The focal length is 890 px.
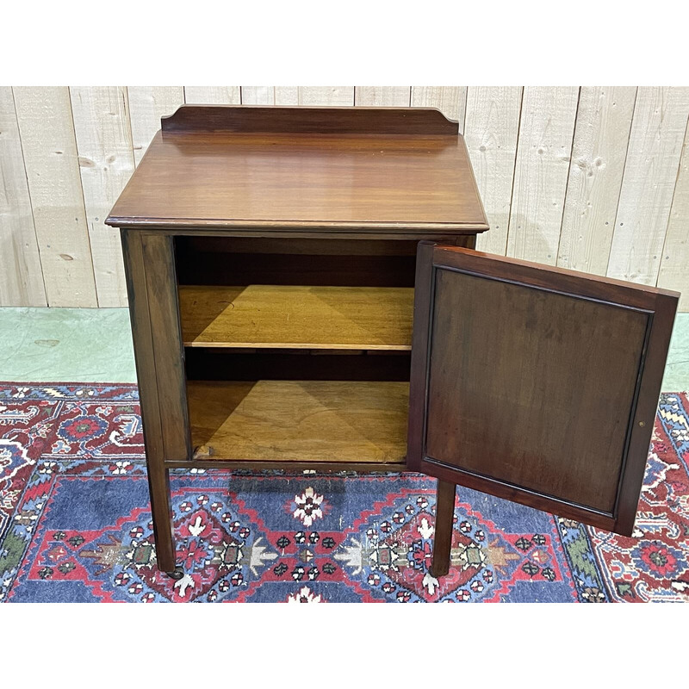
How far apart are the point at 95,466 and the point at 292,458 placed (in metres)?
0.77

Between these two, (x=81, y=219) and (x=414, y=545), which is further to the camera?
(x=81, y=219)

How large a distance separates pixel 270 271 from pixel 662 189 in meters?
1.42

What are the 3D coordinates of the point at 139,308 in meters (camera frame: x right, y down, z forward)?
(-0.41, -0.07, 1.77)

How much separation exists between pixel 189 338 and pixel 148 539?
0.67m

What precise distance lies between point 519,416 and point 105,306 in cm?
188

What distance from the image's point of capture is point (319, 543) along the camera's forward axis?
2256 mm

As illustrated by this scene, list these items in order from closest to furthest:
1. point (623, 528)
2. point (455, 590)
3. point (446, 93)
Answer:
point (623, 528) → point (455, 590) → point (446, 93)

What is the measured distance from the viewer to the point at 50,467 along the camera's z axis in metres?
2.48

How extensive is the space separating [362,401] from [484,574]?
52cm

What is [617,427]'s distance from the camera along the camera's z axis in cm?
164

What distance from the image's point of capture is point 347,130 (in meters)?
2.20

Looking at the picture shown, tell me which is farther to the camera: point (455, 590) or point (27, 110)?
point (27, 110)

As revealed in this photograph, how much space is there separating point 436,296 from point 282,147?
65 cm

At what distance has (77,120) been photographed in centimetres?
279

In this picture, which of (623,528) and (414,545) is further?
(414,545)

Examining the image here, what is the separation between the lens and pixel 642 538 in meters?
2.27

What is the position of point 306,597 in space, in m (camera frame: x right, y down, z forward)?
(-0.09, 0.60, 2.11)

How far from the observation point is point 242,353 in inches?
93.7

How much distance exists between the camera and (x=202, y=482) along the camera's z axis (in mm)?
2453

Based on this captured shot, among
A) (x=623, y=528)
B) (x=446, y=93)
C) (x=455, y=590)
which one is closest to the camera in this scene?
(x=623, y=528)

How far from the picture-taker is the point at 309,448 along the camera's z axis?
80.3 inches

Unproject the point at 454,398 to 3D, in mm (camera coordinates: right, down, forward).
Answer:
(220, 108, 1772)
